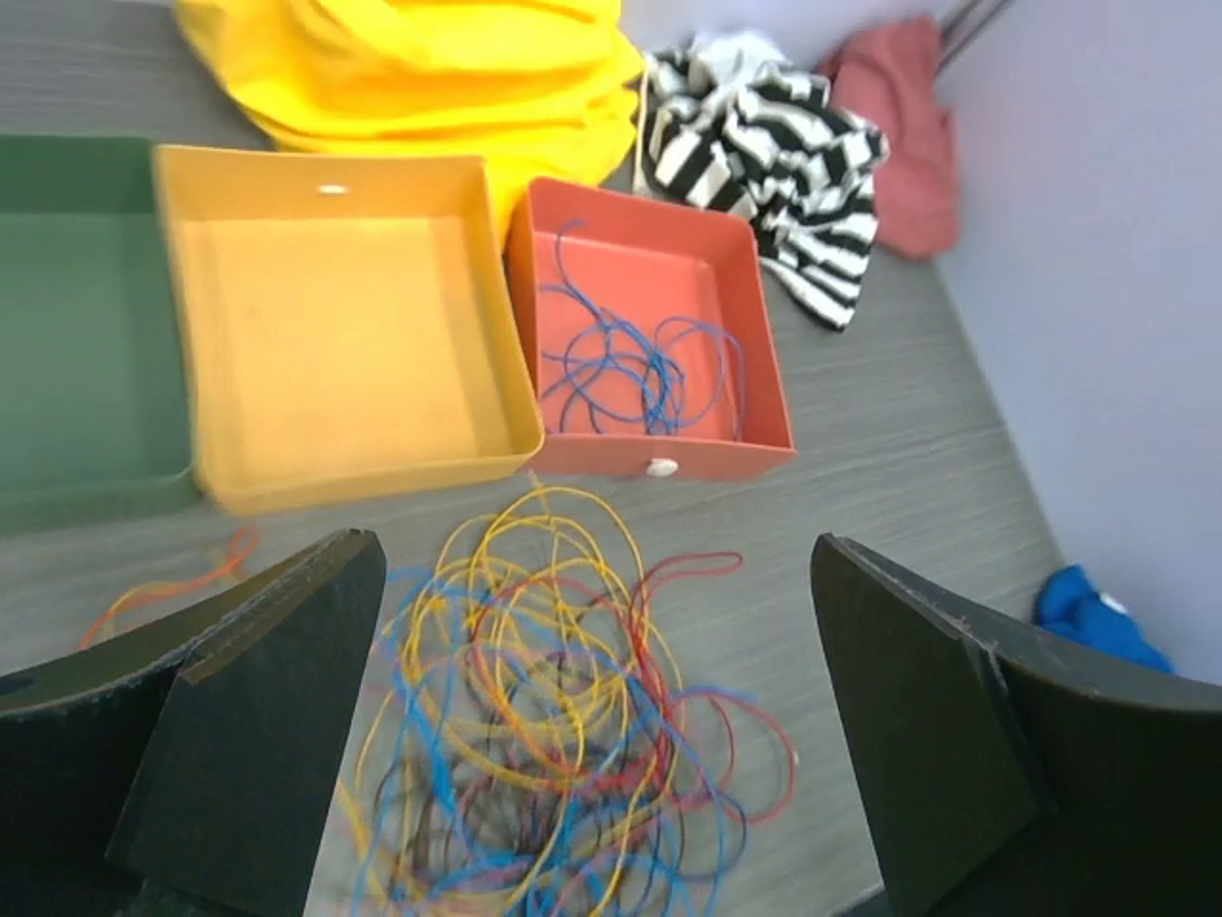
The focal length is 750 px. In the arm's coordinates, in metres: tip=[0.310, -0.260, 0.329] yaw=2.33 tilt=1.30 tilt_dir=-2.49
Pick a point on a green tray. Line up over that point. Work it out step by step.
Green tray: at (96, 415)
Where the gripper would land: (383, 700)
Error right in the picture ~ -0.170 m
Error up in the picture ~ 0.142 m
Picture right, in the arm's axes = (cos(yaw), sin(yaw)) = (cos(2.33), sin(2.33)) = (-0.688, 0.725)
Picture up, in the arm's axes = (-sin(yaw), cos(yaw)) = (-0.725, -0.688)
Move = error right * picture right + error up * picture up = -0.170 * (-0.688, 0.725) + 0.142 * (-0.725, -0.688) = (0.014, -0.221) m
New position = tip + move = (0.310, -0.260) + (0.014, -0.221) = (0.324, -0.481) m
Distance to move = sqrt(0.014**2 + (-0.221)**2) = 0.221 m
Lined up already (within 0.02 m)? 0.221 >= 0.02, so no
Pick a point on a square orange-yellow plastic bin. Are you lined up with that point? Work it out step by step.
Square orange-yellow plastic bin: at (354, 352)
Where the gripper would land: (383, 700)
Error right in the picture ~ -0.043 m
Error up in the picture ~ 0.208 m
Picture right, in the arm's axes = (cos(yaw), sin(yaw)) = (cos(2.33), sin(2.33)) = (-0.688, 0.725)
Picture up, in the arm's axes = (-sin(yaw), cos(yaw)) = (-0.725, -0.688)
Move = error right * picture right + error up * picture up = -0.043 * (-0.688, 0.725) + 0.208 * (-0.725, -0.688) = (-0.121, -0.174) m
New position = tip + move = (0.310, -0.260) + (-0.121, -0.174) = (0.189, -0.434) m
Distance to move = sqrt((-0.121)**2 + (-0.174)**2) = 0.212 m
Lined up (within 0.02 m)? 0.212 >= 0.02, so no
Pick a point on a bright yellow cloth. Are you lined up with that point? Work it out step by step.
Bright yellow cloth: at (510, 81)
Where the gripper would land: (383, 700)
Error right in the picture ~ 0.025 m
Error up in the picture ~ 0.387 m
Picture right, in the arm's axes = (cos(yaw), sin(yaw)) = (cos(2.33), sin(2.33)) = (-0.688, 0.725)
Picture up, in the arm's axes = (-sin(yaw), cos(yaw)) = (-0.725, -0.688)
Move = error right * picture right + error up * picture up = 0.025 * (-0.688, 0.725) + 0.387 * (-0.725, -0.688) = (-0.298, -0.248) m
New position = tip + move = (0.310, -0.260) + (-0.298, -0.248) = (0.012, -0.508) m
Distance to move = sqrt((-0.298)**2 + (-0.248)**2) = 0.388 m
Lined up (within 0.02 m)? 0.388 >= 0.02, so no
